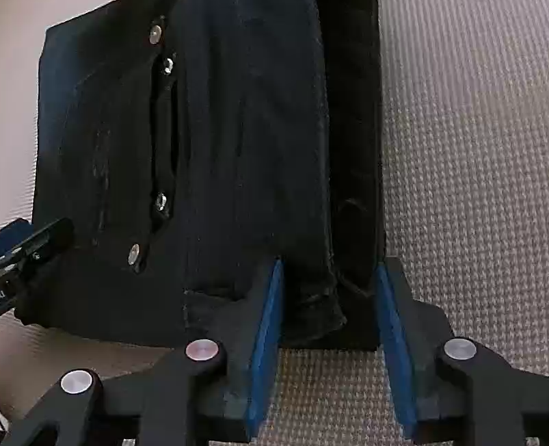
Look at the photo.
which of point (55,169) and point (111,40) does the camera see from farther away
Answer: My answer is point (55,169).
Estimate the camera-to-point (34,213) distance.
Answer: Point (34,213) sits about 29.3 cm away.
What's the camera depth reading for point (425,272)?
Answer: Roughly 15.6 cm from the viewpoint.
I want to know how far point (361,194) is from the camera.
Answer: Maybe 14.7 cm.
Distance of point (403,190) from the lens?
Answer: Close to 16.7 cm.
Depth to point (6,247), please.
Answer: Close to 28.6 cm.
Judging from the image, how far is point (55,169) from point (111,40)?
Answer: approx 10.1 cm
